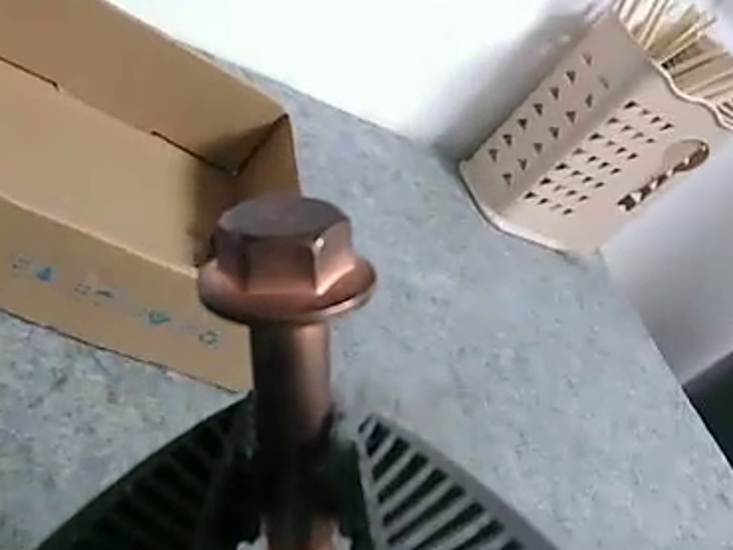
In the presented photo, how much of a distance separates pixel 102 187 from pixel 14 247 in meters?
0.103

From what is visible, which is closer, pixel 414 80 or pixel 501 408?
pixel 501 408

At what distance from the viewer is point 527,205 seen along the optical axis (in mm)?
652

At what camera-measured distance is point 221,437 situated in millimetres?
120

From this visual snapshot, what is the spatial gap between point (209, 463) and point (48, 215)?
7.44 inches

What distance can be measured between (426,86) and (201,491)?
1.785ft

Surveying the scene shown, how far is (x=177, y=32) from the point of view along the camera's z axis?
0.522 m

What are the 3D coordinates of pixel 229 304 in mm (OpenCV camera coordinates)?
(-16, 3, 104)

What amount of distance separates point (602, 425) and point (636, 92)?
21.6 cm

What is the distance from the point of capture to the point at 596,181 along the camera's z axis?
655 millimetres

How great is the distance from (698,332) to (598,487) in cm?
57.5

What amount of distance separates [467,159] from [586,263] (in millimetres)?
138

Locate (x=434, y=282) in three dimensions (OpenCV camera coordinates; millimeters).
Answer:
(41, 5, 543)

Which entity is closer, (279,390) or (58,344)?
(279,390)

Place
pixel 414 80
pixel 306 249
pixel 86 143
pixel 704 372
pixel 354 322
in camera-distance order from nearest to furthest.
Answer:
pixel 306 249 < pixel 86 143 < pixel 354 322 < pixel 414 80 < pixel 704 372

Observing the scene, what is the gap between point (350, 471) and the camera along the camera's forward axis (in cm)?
10.7

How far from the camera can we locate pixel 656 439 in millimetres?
604

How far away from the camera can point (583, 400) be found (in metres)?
0.571

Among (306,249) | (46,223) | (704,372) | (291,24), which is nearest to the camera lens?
(306,249)

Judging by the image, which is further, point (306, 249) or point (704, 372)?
point (704, 372)

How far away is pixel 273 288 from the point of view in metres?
0.102

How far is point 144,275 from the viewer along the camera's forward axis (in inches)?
11.99

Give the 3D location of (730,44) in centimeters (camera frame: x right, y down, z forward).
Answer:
(27.5, -17.5, 70.1)
